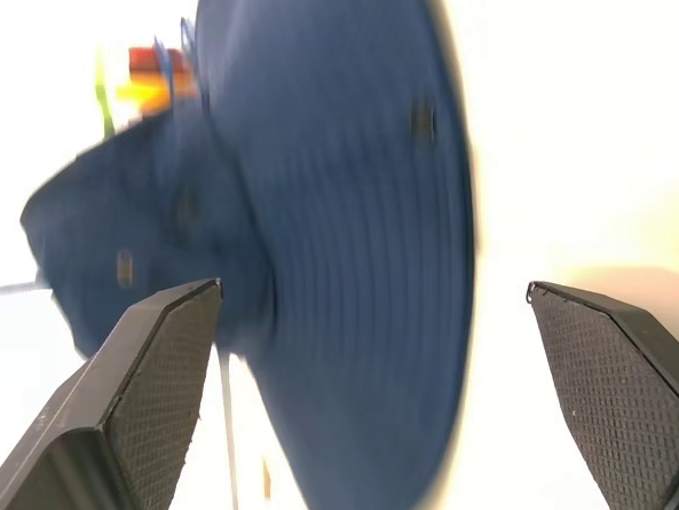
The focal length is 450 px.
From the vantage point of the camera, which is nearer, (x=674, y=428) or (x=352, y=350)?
(x=674, y=428)

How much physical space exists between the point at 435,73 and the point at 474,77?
0.050 feet

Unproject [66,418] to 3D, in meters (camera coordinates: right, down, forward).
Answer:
(-0.035, 0.021, 0.056)

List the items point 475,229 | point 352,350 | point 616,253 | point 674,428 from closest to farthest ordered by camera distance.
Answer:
point 674,428
point 616,253
point 475,229
point 352,350

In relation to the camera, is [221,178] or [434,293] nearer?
[434,293]

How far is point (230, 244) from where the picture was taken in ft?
0.800

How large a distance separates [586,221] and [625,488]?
0.172 feet

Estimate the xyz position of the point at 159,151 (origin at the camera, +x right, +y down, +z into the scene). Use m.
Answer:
(-0.099, -0.057, 0.246)

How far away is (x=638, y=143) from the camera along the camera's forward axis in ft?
0.292

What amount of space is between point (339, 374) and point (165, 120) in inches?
6.83

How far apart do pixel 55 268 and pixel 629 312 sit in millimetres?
251

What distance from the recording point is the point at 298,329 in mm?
250

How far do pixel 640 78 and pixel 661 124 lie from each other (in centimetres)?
1.0

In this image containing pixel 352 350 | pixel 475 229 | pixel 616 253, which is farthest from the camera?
pixel 352 350

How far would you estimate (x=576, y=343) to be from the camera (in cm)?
8.8

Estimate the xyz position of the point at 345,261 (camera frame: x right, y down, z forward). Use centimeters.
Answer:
(0.2, 0.3, 19.2)

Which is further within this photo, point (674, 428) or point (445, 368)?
point (445, 368)

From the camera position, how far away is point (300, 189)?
20.9cm

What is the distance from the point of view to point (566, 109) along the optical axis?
101 mm

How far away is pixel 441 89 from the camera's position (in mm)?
133

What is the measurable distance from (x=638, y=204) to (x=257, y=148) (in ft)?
0.587

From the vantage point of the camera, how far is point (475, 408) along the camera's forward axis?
0.469 feet

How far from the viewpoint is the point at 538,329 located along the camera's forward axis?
105 millimetres
